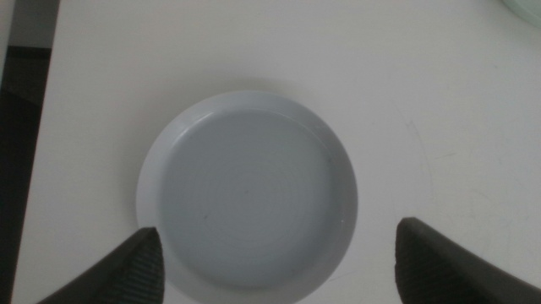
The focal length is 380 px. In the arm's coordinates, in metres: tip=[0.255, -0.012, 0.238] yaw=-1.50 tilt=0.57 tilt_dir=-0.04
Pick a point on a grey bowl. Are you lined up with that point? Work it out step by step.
Grey bowl: at (248, 196)
Spot straight below the gripper: (260, 240)
Offset right in the image ~ -0.010 m
Offset up in the image ~ 0.037 m
Image right, in the arm's axes = (cos(yaw), sin(yaw)) = (cos(-1.50), sin(-1.50)) = (0.071, -0.997)
Image up, in the arm's axes = (-sin(yaw), cos(yaw)) = (0.997, 0.071)
Move = offset right * image right + offset up * image up = -0.010 * (0.071, -0.997) + 0.037 * (0.997, 0.071) = (0.036, 0.013) m
Goal = tip + move = (0.255, -0.012) + (0.036, 0.013) = (0.291, 0.001) m
Length of the move = sqrt(0.036**2 + 0.013**2) = 0.038 m
Lined up (within 0.02 m)? 0.038 >= 0.02, so no
